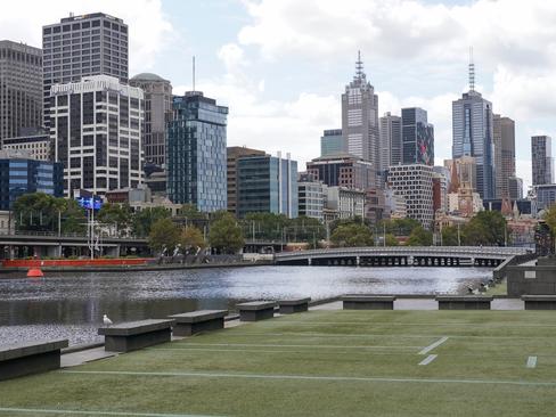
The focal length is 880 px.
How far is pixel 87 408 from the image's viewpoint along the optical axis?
15.9 metres

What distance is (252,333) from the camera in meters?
28.5

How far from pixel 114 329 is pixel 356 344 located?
6.72 meters

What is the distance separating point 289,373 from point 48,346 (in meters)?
5.70

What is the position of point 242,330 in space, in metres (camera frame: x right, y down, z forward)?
(-1.20, 4.10, 29.41)

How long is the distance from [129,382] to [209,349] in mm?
5774

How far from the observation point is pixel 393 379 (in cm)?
1820

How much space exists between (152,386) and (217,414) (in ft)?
11.0

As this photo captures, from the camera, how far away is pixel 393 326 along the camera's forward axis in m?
29.9

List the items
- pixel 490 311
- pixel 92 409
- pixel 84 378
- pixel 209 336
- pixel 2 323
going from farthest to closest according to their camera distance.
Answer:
pixel 2 323
pixel 490 311
pixel 209 336
pixel 84 378
pixel 92 409

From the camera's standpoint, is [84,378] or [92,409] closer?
[92,409]

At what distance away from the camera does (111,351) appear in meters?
24.0

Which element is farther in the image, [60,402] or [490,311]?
[490,311]

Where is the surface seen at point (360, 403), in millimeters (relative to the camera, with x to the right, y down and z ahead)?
(1480, 3501, 15671)

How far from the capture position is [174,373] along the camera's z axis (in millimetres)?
19805

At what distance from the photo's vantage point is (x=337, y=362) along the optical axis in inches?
827

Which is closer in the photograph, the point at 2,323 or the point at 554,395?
the point at 554,395

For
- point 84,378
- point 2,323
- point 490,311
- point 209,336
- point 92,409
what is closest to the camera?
point 92,409

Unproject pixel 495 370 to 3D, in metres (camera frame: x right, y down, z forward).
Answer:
(4.76, 3.56, 19.11)

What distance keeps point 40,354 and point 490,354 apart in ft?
35.7

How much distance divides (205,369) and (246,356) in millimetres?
2488

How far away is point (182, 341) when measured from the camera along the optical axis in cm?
2643

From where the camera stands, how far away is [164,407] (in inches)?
622
